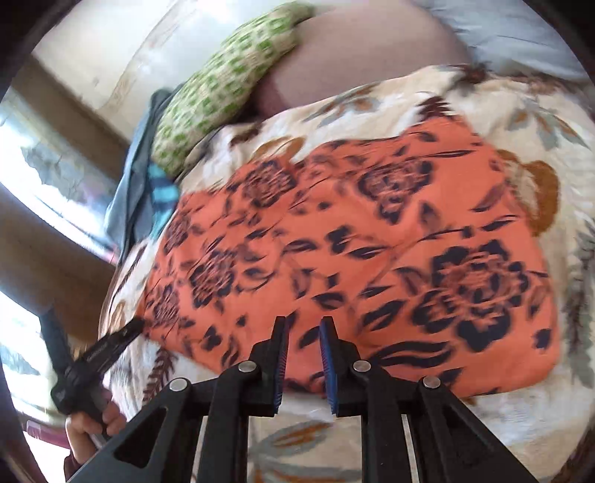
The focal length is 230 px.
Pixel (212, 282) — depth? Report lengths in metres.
0.243 m
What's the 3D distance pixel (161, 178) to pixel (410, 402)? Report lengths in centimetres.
66.6 cm
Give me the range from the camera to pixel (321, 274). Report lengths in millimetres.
184 mm
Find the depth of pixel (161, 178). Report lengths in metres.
0.504 m
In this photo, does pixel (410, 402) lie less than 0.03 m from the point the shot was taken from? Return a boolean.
false
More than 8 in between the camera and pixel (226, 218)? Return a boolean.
true
